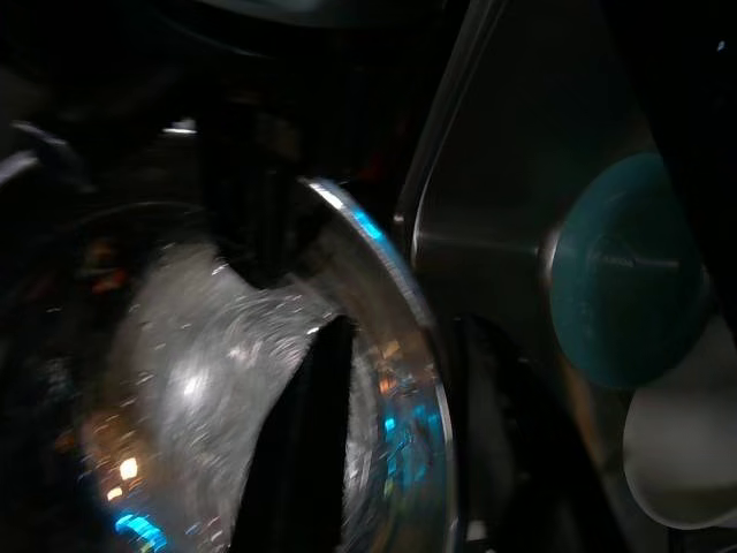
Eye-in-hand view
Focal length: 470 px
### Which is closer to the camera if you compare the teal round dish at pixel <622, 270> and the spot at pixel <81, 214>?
the spot at pixel <81, 214>

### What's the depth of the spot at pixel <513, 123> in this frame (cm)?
40.8 centimetres

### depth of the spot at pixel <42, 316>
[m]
0.149 metres

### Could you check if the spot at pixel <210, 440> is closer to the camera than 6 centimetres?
no

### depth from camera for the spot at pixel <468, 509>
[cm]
8.8 centimetres

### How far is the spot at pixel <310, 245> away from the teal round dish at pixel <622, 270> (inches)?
15.9 inches

